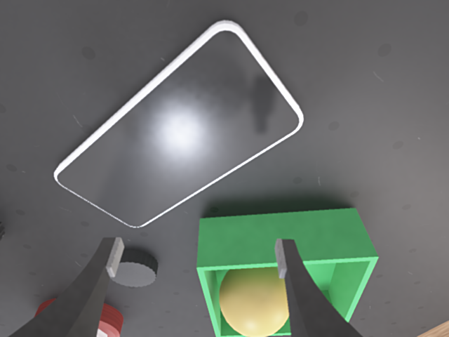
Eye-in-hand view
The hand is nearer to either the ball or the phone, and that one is the phone.
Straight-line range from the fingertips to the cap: 12.6 centimeters.
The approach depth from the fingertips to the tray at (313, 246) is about 2.9 centimeters.
